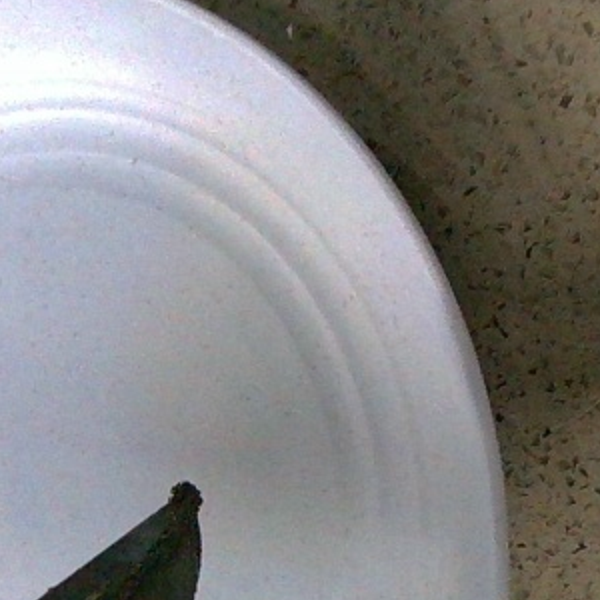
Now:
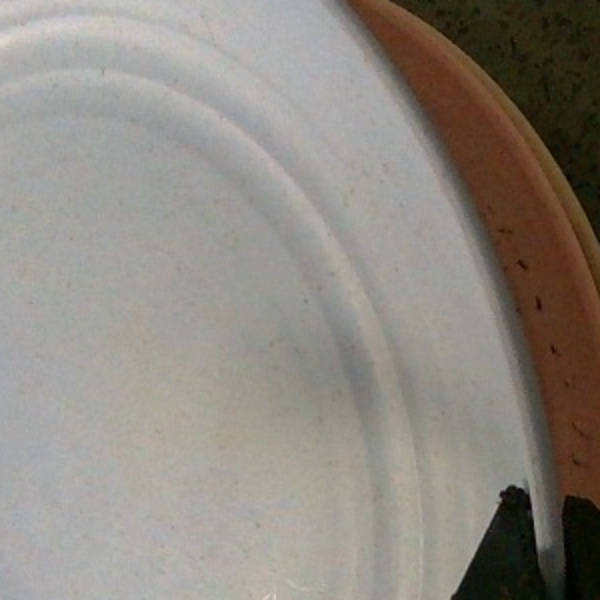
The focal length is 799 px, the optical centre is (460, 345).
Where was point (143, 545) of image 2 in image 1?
out of view
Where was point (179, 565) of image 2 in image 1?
out of view
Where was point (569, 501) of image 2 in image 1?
on the gripper
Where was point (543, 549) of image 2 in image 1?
on the gripper
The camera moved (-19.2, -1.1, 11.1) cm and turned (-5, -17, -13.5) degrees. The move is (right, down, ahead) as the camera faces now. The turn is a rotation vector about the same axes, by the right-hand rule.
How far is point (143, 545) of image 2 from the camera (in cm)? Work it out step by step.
In image 1: out of view, so can't triangulate
Depth by eye ≈ 14.1 cm
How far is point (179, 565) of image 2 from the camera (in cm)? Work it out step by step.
In image 1: out of view, so can't triangulate
Depth by eye ≈ 13.8 cm
